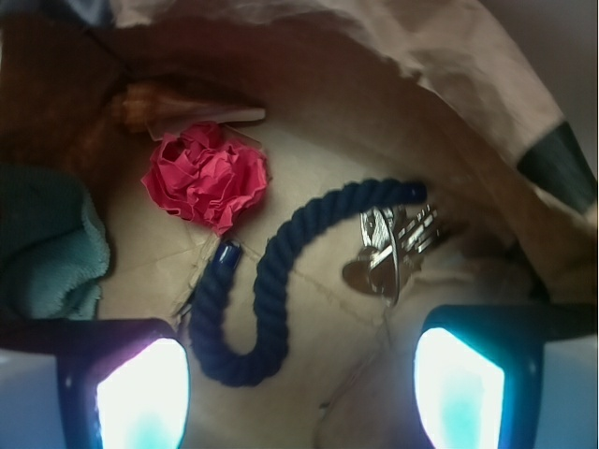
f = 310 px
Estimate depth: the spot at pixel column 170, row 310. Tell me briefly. Roughly 172 millimeters.
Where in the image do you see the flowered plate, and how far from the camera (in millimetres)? This image doesn't seem to have a flowered plate in it.
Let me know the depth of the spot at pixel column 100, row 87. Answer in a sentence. The depth is 151 millimeters.
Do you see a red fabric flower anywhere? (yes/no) yes
